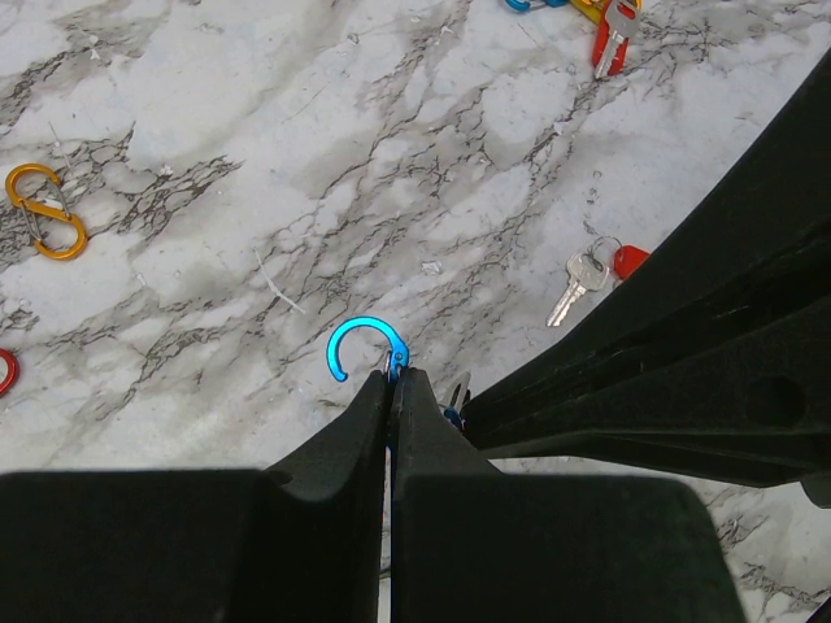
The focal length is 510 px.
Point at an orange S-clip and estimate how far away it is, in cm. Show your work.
Position in the image: (30, 207)
Opposite edges: (23, 165), (70, 259)
Span in the image = sqrt((70 - 23)^2 + (259 - 165)^2) = 105 px
True span: about 5.3 cm
Distance from the camera = focal length * true span / span in the image = 510 * 5.3 / 105 = 25.7 cm
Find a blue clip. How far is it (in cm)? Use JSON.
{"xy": [399, 357], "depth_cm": 14.6}
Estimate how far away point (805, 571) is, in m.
0.283
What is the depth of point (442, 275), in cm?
27.8
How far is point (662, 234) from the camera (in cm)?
30.8
